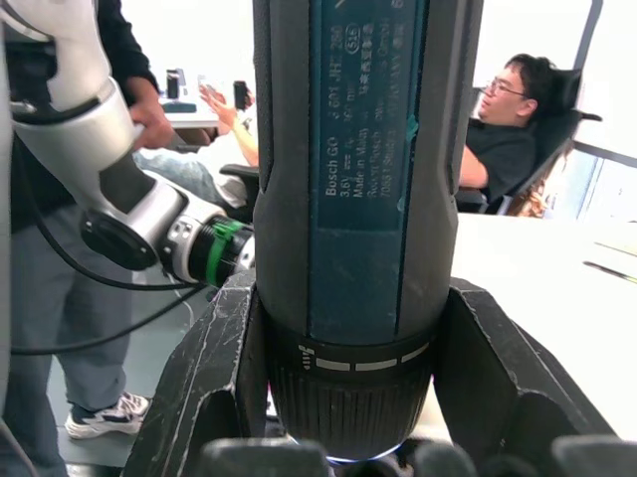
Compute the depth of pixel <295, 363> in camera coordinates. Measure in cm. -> Estimated at 7.5 cm.
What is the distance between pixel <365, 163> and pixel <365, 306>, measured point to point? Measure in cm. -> I get 2.4 cm.
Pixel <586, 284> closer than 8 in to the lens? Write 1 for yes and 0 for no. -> 0
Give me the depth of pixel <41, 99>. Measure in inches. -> Maybe 9.2 in.
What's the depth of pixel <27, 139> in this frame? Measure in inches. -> 9.9 in, roughly.
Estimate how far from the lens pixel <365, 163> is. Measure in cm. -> Looks like 6.0 cm.
